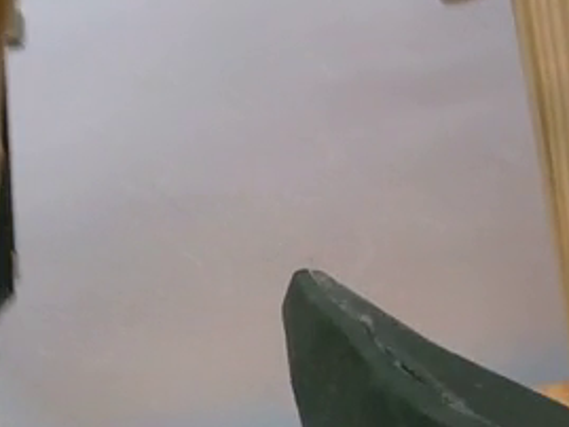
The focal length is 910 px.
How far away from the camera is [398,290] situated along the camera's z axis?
86.1 centimetres

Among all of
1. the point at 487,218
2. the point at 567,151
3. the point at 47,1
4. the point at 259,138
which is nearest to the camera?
the point at 567,151

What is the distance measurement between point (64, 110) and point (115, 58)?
6.2cm

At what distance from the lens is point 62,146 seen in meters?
0.754

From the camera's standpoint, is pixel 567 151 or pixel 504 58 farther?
pixel 504 58

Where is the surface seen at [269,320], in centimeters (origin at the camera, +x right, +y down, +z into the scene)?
(-1.7, 9.6, 84.6)

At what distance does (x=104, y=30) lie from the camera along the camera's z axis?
2.393 ft

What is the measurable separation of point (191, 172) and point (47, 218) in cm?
13.1

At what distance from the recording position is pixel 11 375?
32.06 inches

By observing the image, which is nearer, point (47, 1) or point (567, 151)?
point (567, 151)

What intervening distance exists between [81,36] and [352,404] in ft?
2.147

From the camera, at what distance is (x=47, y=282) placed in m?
0.791

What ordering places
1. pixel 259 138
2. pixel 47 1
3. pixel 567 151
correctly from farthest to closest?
pixel 259 138 → pixel 47 1 → pixel 567 151

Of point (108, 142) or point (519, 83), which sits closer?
point (108, 142)

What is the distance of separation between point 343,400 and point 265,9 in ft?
2.156

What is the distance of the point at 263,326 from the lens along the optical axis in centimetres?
84.7

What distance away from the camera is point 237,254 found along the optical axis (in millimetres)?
819

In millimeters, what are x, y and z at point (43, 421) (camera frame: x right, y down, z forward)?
(-226, 196, 835)

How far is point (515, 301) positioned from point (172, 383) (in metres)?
0.318

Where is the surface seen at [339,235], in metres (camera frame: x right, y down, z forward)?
(0.044, 0.019, 0.832)

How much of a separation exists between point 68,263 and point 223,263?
0.449 feet

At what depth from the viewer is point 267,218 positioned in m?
0.813

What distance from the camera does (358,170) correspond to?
0.815 m
